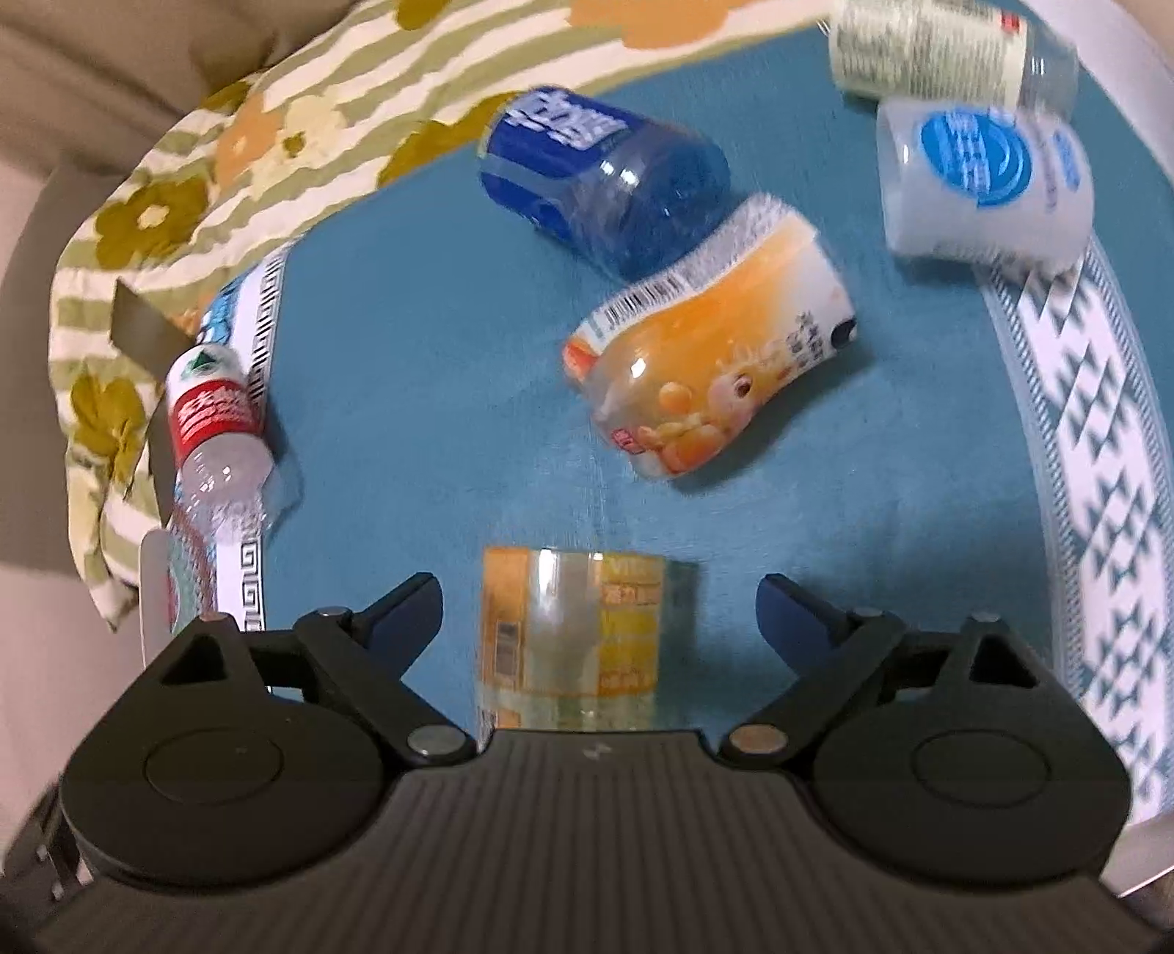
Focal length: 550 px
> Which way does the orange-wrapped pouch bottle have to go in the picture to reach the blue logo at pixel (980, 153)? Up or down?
up
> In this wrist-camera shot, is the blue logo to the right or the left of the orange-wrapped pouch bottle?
right
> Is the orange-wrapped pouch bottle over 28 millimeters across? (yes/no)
yes
